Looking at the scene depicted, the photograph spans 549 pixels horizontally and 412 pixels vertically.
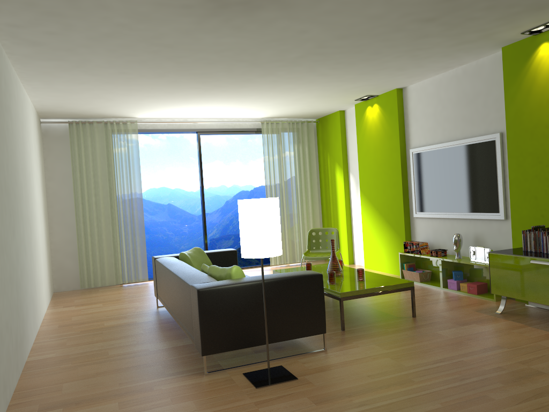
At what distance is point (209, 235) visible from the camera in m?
14.4

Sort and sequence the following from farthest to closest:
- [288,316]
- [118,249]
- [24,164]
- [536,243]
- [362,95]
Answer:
[118,249], [362,95], [24,164], [536,243], [288,316]

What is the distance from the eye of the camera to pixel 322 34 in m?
4.16

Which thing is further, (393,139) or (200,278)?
(393,139)

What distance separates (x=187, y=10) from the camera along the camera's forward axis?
3.45m

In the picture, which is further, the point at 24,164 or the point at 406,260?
the point at 406,260

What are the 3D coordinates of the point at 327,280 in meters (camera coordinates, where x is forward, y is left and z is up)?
(4.94, -0.55, -0.77)

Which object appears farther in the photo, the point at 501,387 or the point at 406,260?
the point at 406,260

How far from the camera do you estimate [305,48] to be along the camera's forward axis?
4.53m

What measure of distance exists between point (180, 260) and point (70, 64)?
224cm

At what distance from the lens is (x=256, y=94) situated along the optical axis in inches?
251

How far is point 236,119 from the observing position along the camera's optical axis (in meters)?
8.34

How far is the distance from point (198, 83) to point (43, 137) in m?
3.08

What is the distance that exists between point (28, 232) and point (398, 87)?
16.1ft

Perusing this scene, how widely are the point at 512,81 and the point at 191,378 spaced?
416 cm

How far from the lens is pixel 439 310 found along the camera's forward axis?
4.78 m

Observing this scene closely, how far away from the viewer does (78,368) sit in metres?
3.73

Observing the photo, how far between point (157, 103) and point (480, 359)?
16.7 feet

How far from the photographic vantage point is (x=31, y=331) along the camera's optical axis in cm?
449

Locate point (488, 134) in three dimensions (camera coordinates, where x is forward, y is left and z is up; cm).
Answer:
(524, -236, 78)

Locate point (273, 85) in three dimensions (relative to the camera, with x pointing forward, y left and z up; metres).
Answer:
(5.95, 0.02, 1.51)

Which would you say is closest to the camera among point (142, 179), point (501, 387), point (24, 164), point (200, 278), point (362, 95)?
point (501, 387)

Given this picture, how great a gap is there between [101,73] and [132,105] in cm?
170
